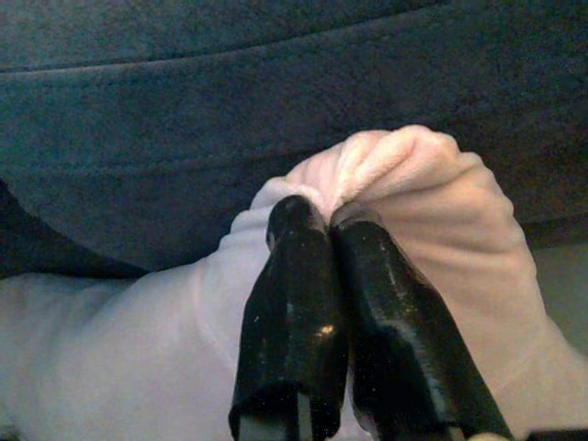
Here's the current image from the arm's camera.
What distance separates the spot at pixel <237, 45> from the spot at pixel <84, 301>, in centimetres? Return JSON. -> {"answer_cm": 21.0}
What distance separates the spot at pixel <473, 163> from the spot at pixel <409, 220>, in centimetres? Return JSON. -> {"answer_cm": 2.8}
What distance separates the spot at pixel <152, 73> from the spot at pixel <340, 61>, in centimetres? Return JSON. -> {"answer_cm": 6.4}
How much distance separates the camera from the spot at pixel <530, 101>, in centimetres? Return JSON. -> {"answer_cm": 11.5}
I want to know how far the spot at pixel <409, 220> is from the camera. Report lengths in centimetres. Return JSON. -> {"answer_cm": 10.7}
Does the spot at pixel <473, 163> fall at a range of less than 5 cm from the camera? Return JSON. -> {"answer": false}
